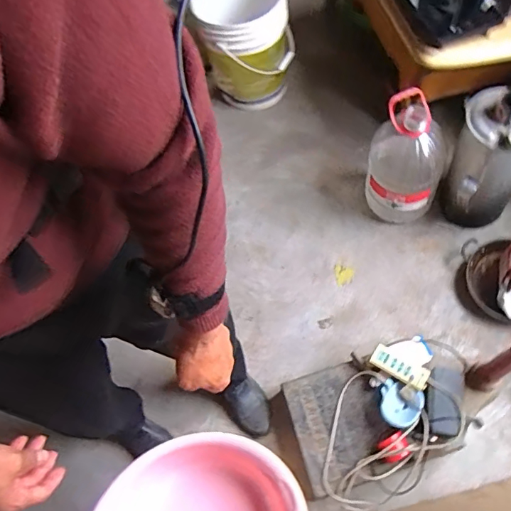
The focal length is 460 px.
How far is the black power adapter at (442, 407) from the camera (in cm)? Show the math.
Opposite edges: (447, 366), (440, 439)
Actual size ≈ 18.2 cm
Apparent size = √((447 − 440)² + (439 − 366)²) = 73 px
Distance = focal length × actual size / apparent size = 460 × 18.2 / 73 = 114.7 cm
